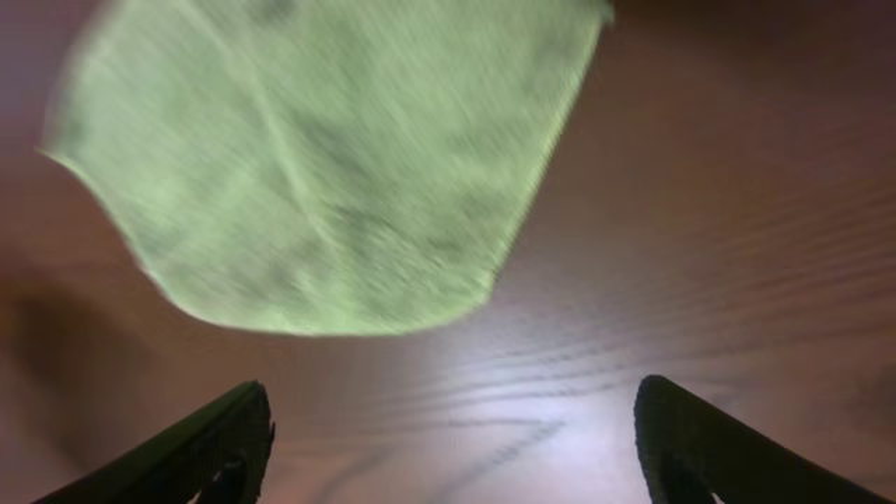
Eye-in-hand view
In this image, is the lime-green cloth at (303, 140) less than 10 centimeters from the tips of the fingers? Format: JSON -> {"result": false}
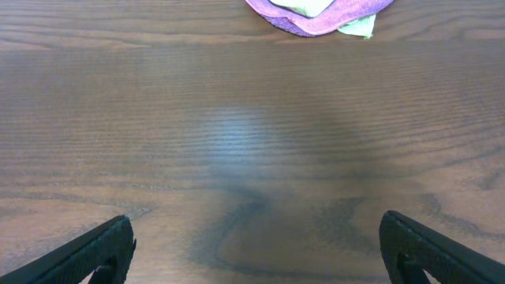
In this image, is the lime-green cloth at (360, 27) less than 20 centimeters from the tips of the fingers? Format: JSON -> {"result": false}
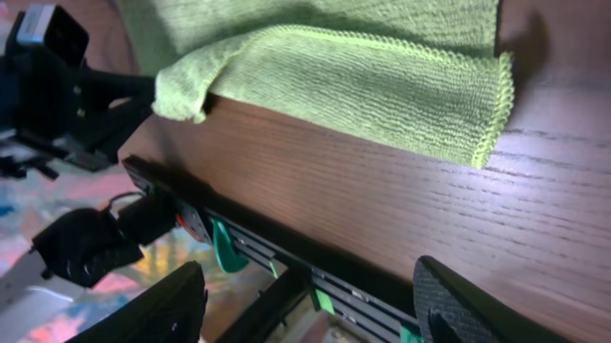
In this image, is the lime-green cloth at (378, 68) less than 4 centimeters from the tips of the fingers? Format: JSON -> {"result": false}
